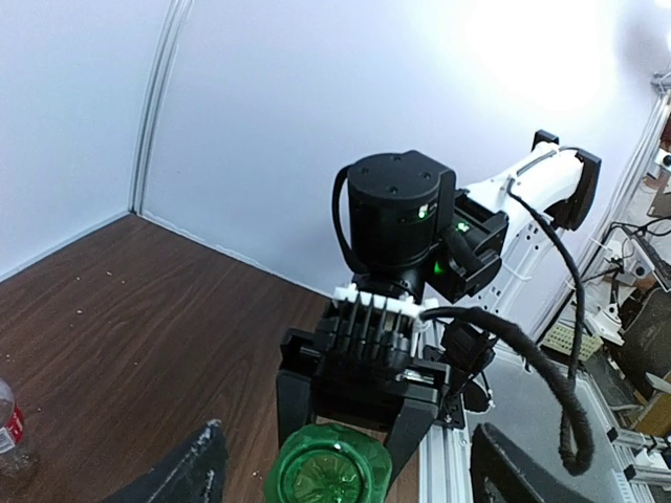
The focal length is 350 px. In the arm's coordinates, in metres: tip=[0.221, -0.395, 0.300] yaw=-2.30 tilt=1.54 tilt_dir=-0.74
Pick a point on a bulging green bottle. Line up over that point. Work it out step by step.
Bulging green bottle: at (329, 463)
Going straight down, the gripper lands at: (319, 488)
Offset right in the image ≈ 0.002 m
Offset up in the image ≈ 0.008 m
Image right, in the arm's axes = (cos(yaw), sin(yaw)) = (cos(-2.30), sin(-2.30)) = (-0.666, -0.746)
Image up, in the arm's axes = (-sin(yaw), cos(yaw)) = (0.746, -0.666)
Move = offset right * image right + offset up * image up = 0.002 * (-0.666, -0.746) + 0.008 * (0.746, -0.666) = (0.005, -0.007) m
New position = tip + move = (0.221, -0.395) + (0.005, -0.007) = (0.226, -0.402) m
Length of the move = sqrt(0.005^2 + (-0.007)^2) = 0.009 m
Lined up to begin with (within 0.02 m)? 0.009 < 0.02, so yes
